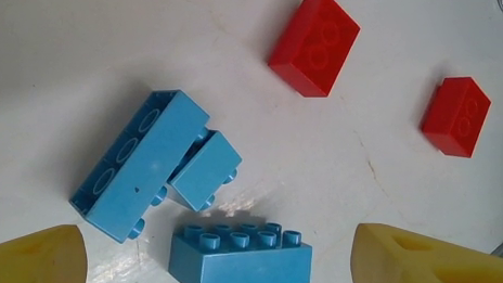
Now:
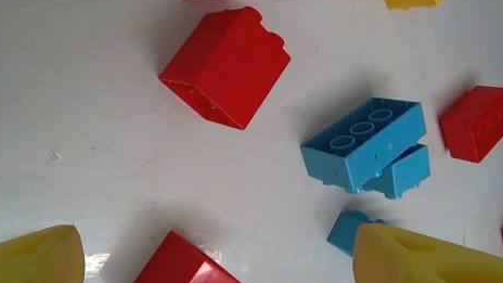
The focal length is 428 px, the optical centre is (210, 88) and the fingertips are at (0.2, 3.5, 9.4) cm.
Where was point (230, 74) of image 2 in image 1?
out of view
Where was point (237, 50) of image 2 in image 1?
out of view
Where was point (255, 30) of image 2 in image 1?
out of view
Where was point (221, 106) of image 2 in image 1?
out of view
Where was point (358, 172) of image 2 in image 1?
[114, 223]
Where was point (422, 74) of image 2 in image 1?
[217, 26]
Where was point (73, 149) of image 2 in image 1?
out of view
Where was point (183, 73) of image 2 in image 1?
out of view
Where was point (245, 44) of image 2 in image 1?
out of view
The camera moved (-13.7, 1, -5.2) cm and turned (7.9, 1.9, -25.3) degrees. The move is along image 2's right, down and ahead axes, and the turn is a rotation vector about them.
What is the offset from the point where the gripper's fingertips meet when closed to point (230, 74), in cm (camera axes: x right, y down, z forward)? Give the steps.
Same point in image 1: out of view, so can't triangulate
Estimated depth ≈ 16.7 cm
Right of the camera = (x − centre x) × depth / focal length = (230 − 210) × 16.7 / 428 = 0.8 cm
Down from the camera = (y − centre y) × depth / focal length = (74 − 88) × 16.7 / 428 = -0.5 cm
From the fingertips = (right, down, depth) − fingertips = (0.8, -0.5, 16.7) − (0.2, 3.5, 9.4) = (0.6, -4.0, 7.3) cm
Is that point where the fingertips would close? no
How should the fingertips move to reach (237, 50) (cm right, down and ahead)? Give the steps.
Same point in image 1: out of view, so can't triangulate
Estimated depth ≈ 16.8 cm
Right of the camera = (x − centre x) × depth / focal length = (237 − 210) × 16.8 / 428 = 1.1 cm
Down from the camera = (y − centre y) × depth / focal length = (50 − 88) × 16.8 / 428 = -1.5 cm
From the fingertips = (right, down, depth) − fingertips = (1.1, -1.5, 16.8) − (0.2, 3.5, 9.4) = (0.9, -5.0, 7.4) cm
Is that point where the fingertips would close? no
